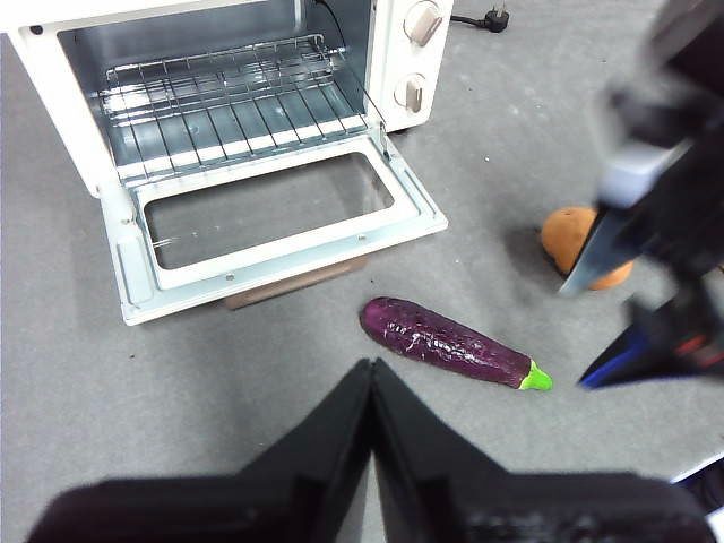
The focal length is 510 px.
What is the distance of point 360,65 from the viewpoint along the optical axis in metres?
0.53

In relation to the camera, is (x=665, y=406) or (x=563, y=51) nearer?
(x=665, y=406)

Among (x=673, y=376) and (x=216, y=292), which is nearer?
(x=673, y=376)

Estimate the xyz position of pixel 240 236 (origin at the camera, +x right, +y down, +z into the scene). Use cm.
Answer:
(-13.0, -3.5, 51.5)

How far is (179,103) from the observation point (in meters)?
0.56

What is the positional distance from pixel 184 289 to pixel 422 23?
12.50 inches

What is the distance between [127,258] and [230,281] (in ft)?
0.29

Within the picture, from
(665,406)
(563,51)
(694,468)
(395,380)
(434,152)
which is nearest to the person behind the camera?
(395,380)

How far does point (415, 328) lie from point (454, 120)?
31.9cm

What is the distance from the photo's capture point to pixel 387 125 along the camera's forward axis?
1.886 feet

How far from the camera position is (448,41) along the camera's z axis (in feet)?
2.45

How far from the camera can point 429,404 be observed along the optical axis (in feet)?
1.42

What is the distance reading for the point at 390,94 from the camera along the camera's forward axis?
1.768 feet

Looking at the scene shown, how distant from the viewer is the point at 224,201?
538mm

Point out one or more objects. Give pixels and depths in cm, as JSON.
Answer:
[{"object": "eggplant", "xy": [447, 342], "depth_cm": 43.5}, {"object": "oven", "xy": [401, 45], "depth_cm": 49.1}]

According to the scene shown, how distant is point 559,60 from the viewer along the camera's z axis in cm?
73.7

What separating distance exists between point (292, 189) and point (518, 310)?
0.875ft

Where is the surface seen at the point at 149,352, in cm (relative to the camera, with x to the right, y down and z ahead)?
(-18.7, 6.8, 43.8)
